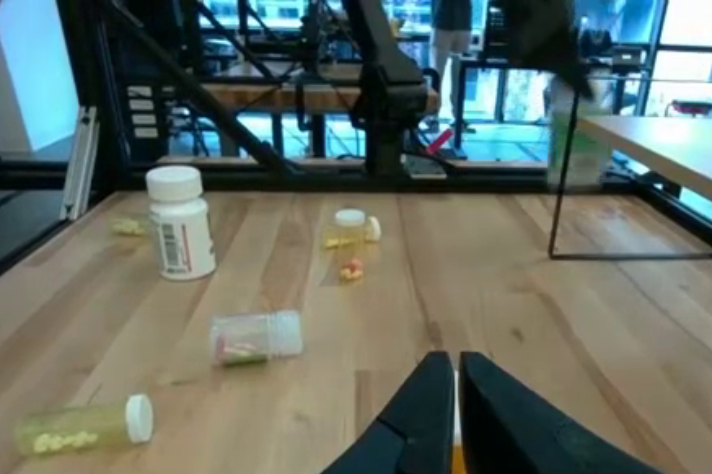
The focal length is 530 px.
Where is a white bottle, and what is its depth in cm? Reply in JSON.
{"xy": [183, 241], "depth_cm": 46.6}
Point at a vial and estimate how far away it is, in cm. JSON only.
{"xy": [111, 424], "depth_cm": 29.1}
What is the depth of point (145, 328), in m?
0.409
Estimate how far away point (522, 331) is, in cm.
42.7
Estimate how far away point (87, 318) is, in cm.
41.7
